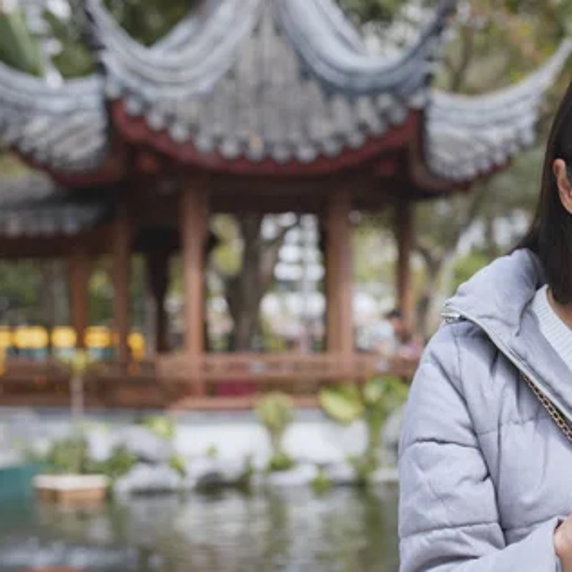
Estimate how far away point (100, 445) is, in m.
11.609
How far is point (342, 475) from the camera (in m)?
11.887
